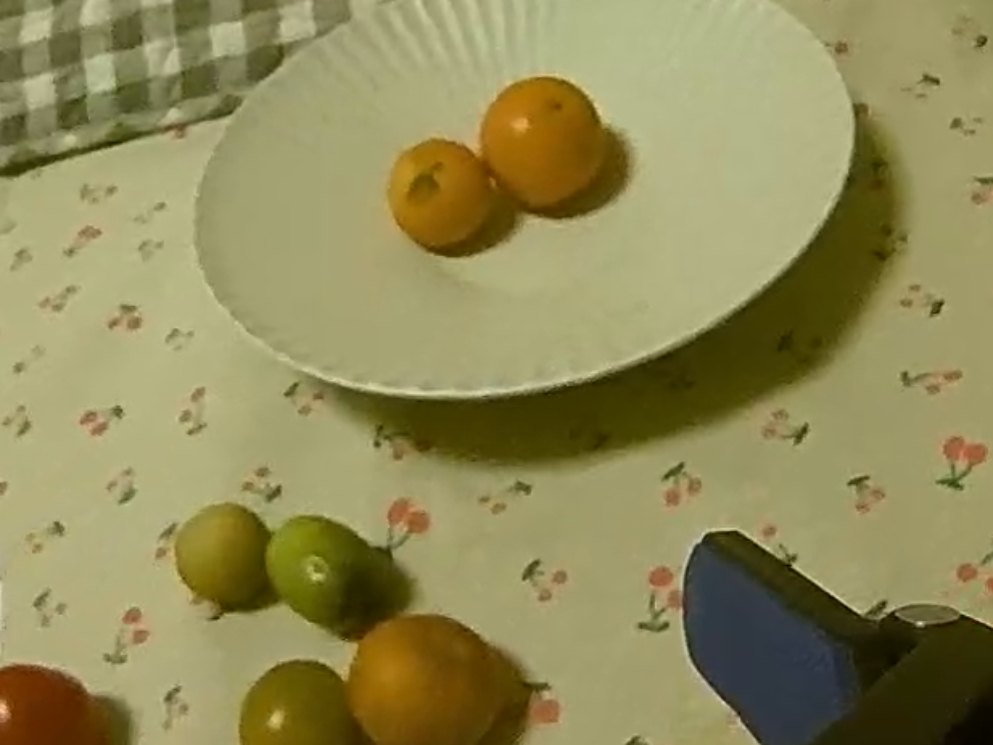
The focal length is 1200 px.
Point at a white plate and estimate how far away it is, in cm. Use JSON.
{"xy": [721, 98], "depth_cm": 38.2}
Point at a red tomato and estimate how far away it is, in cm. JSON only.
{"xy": [32, 723], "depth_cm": 28.5}
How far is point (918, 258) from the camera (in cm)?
33.2
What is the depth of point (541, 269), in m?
0.378
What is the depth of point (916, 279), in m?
0.325
